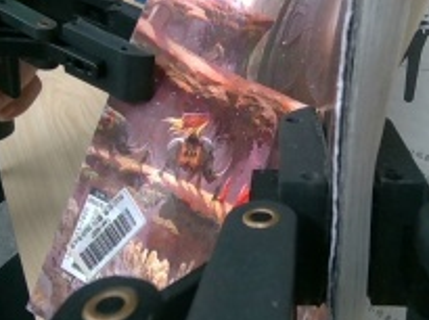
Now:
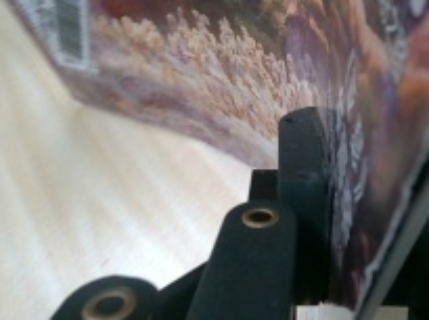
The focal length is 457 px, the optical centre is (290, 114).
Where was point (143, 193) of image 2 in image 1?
hidden
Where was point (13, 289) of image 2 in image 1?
out of view
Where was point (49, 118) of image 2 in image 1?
hidden
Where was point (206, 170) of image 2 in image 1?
hidden
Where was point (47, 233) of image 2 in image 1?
out of view
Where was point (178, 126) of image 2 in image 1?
hidden
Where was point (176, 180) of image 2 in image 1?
hidden
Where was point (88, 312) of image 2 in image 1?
on the gripper
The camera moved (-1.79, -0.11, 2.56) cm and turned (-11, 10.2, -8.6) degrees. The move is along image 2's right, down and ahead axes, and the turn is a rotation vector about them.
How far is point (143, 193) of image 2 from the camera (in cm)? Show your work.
In image 1: hidden, so can't triangulate
Depth ≈ 17.2 cm
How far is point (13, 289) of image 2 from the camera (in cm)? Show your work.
In image 1: out of view, so can't triangulate
Depth ≈ 15.9 cm
